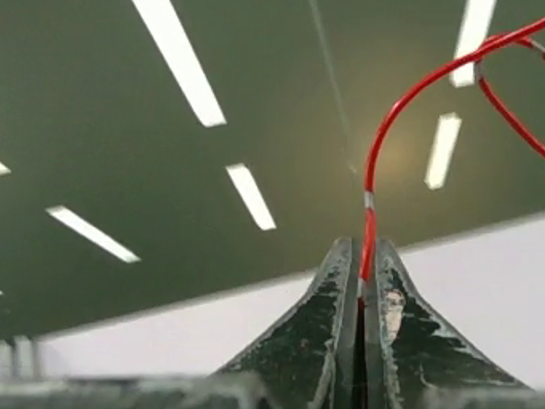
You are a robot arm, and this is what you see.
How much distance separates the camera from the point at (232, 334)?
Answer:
Estimated at 78.7 centimeters.
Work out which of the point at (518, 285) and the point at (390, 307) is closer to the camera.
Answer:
It looks like the point at (390, 307) is nearer.
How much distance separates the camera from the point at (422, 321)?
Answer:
It's 9.6 centimeters away.
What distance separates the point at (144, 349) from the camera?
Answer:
Approximately 81.9 centimeters.
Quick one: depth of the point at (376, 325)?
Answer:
It's 9.7 centimeters away.
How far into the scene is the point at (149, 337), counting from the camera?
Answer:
Estimated at 82.0 centimeters.
